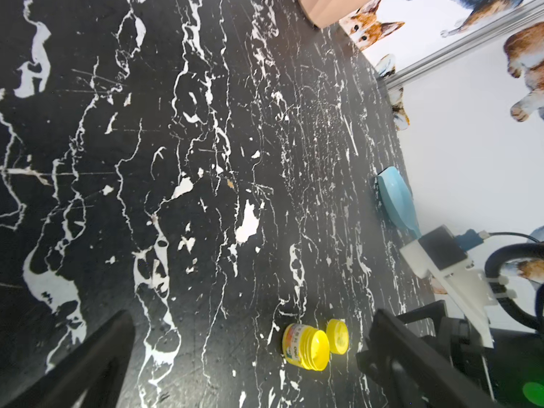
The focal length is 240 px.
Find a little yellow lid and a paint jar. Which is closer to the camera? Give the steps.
Little yellow lid: pixel (337, 330), depth ≈ 27.9 cm
Paint jar: pixel (305, 342), depth ≈ 21.6 cm
Comparison: 21.6 < 27.9
Closer: paint jar
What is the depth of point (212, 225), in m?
0.208
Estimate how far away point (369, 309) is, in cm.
36.7
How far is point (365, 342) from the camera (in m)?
0.335
